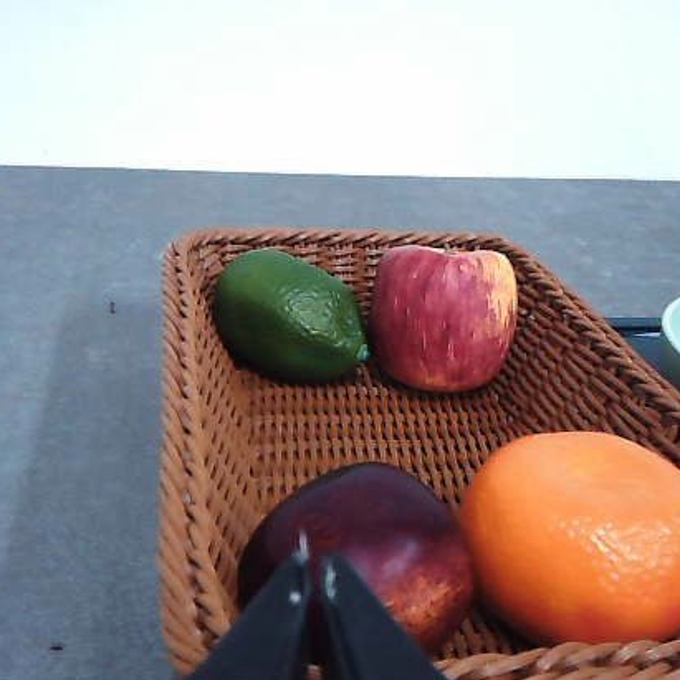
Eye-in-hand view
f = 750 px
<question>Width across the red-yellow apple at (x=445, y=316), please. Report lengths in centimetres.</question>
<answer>approx. 6.7 centimetres</answer>
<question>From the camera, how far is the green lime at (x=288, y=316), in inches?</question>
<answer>approx. 13.7 inches</answer>
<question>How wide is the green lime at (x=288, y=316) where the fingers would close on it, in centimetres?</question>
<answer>approx. 5.7 centimetres</answer>
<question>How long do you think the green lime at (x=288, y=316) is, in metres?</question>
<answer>approx. 0.082 metres</answer>
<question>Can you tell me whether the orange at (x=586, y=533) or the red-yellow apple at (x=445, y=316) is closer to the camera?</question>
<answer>the orange</answer>
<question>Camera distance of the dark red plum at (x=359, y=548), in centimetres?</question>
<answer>approx. 20.3 centimetres</answer>
